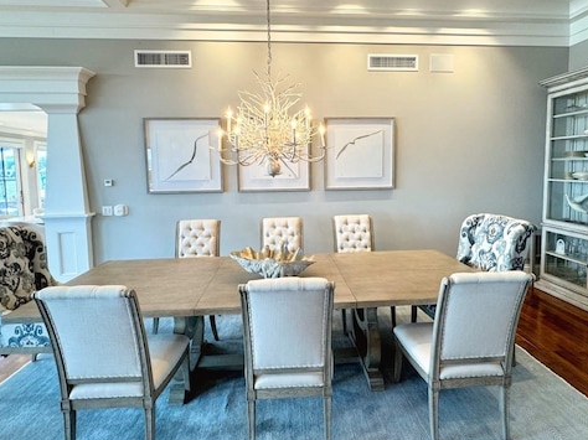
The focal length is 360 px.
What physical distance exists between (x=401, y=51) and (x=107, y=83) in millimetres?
3313

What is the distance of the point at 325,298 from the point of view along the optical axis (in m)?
1.73

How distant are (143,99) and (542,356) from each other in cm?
448

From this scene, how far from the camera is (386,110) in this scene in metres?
4.09

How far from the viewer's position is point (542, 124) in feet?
13.8

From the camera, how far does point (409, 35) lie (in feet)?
13.0

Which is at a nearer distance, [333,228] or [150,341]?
[150,341]

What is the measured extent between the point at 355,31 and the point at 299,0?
0.70 m

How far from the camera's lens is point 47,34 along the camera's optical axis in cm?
377

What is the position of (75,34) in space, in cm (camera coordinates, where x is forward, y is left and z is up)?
(379, 233, 199)

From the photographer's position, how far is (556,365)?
8.78 ft

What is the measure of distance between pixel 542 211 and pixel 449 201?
3.74 feet

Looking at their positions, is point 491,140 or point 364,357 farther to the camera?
point 491,140

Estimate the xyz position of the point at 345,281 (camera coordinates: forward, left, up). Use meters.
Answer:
(2.39, -0.34, -0.40)

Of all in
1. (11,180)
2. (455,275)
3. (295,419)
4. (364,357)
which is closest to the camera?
(455,275)

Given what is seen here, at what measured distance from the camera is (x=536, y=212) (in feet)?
14.3

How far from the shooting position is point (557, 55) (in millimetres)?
4107

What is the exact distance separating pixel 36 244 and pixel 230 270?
4.99ft

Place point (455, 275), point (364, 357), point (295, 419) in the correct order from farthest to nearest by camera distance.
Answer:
point (364, 357)
point (295, 419)
point (455, 275)

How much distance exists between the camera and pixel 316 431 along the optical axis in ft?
6.86

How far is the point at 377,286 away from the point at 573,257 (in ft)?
9.74

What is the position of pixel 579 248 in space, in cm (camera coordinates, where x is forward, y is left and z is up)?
(376, -307, -30)

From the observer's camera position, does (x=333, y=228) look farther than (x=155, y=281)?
Yes
